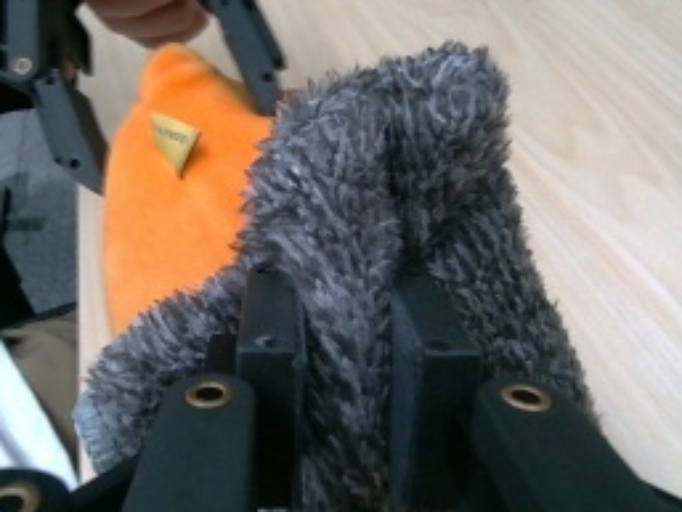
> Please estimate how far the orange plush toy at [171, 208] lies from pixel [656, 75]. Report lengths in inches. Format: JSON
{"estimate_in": 10.4}
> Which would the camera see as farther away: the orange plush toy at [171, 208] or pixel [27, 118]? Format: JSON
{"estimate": "pixel [27, 118]"}
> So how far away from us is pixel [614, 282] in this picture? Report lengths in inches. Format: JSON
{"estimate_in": 9.1}
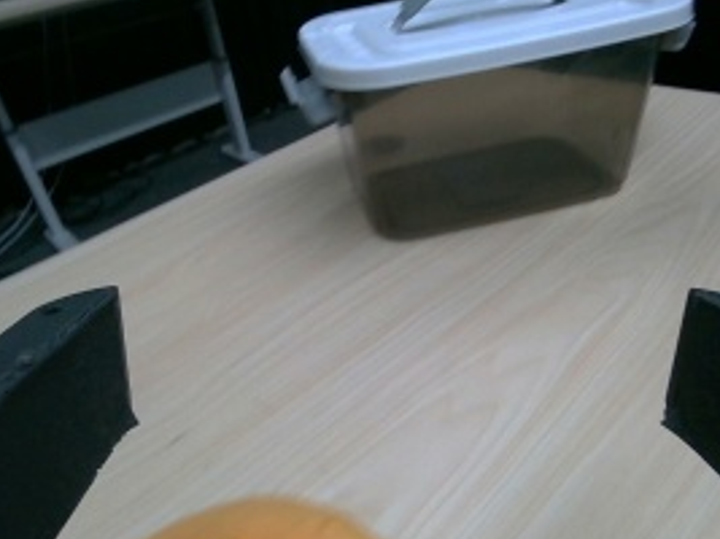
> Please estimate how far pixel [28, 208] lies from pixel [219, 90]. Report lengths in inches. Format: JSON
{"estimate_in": 31.2}
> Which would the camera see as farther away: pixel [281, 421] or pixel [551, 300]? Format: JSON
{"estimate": "pixel [551, 300]"}
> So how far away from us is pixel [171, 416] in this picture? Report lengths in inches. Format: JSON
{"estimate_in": 12.5}
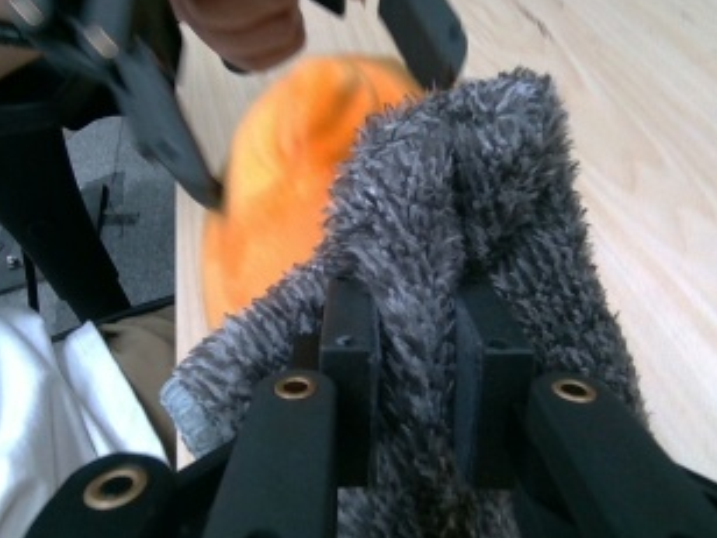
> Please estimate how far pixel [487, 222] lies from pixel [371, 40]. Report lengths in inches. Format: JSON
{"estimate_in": 13.2}
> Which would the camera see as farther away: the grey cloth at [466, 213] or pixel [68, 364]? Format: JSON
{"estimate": "pixel [68, 364]"}
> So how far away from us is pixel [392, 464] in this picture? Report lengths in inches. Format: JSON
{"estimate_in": 3.2}
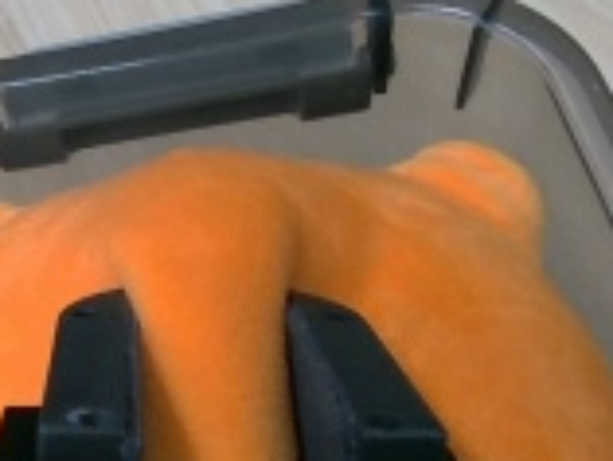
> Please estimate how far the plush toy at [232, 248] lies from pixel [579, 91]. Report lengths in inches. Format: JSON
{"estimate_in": 3.8}
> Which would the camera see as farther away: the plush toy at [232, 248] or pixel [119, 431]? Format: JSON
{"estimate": "plush toy at [232, 248]"}
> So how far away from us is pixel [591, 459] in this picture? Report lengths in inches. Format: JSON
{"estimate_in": 3.9}
